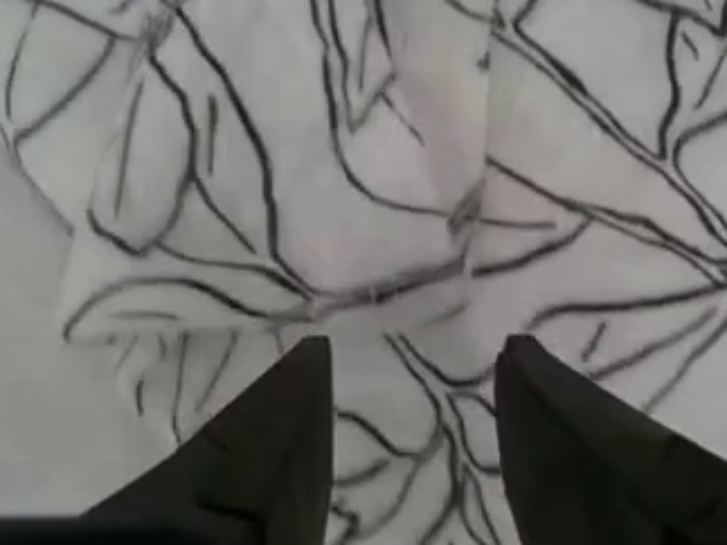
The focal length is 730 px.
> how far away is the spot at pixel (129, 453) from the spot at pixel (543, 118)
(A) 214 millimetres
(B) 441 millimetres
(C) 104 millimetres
(C)
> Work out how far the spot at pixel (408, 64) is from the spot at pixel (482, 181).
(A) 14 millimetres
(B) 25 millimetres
(B)
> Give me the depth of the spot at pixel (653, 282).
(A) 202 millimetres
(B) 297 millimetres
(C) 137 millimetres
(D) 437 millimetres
(C)
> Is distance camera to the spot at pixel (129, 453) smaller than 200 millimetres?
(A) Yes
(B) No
(A)
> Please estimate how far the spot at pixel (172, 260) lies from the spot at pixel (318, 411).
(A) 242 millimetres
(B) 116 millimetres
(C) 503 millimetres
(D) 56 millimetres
(D)
